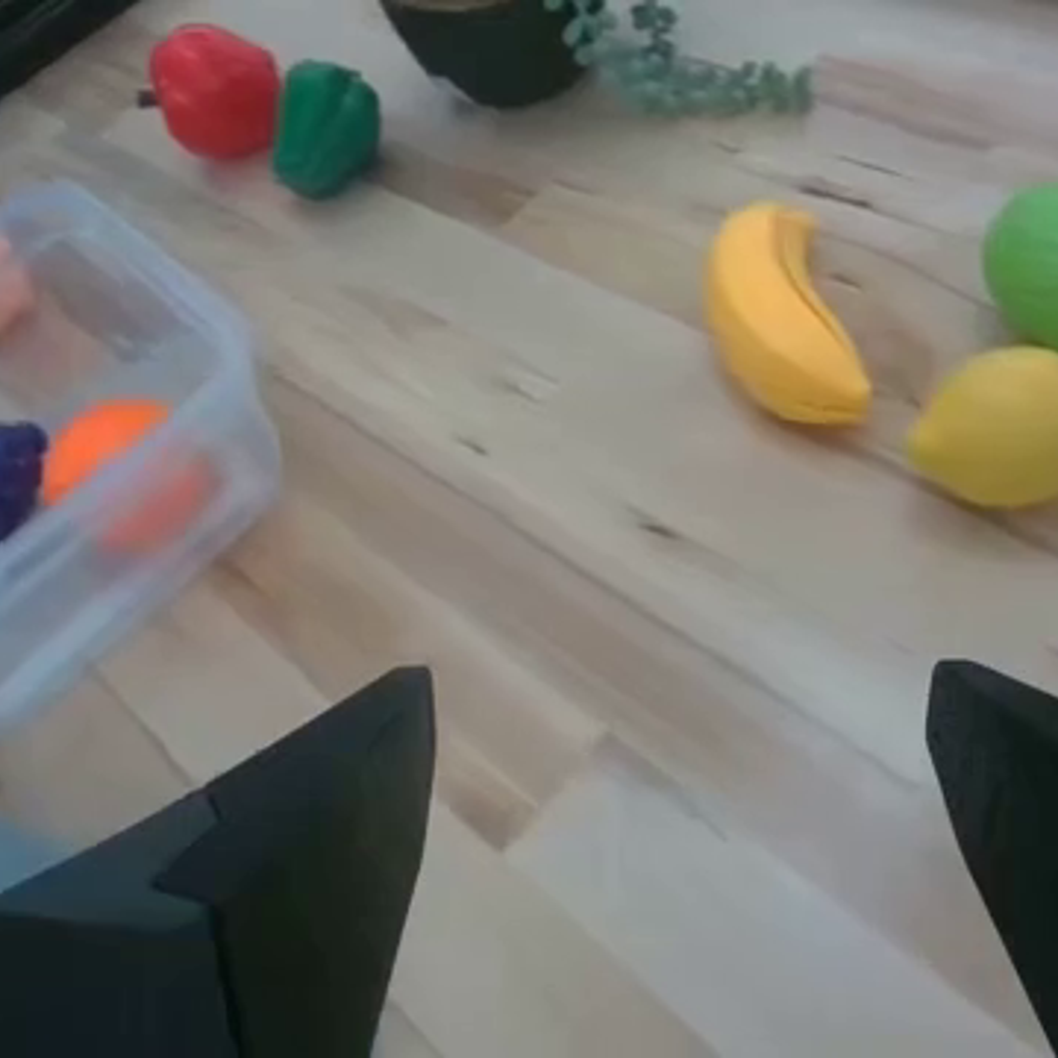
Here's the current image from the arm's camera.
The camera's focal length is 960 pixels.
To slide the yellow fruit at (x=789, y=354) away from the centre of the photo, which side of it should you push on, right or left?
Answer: Left
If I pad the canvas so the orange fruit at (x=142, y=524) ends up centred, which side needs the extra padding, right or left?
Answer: Left
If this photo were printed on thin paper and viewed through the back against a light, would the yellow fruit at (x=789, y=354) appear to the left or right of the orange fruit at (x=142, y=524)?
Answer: Left
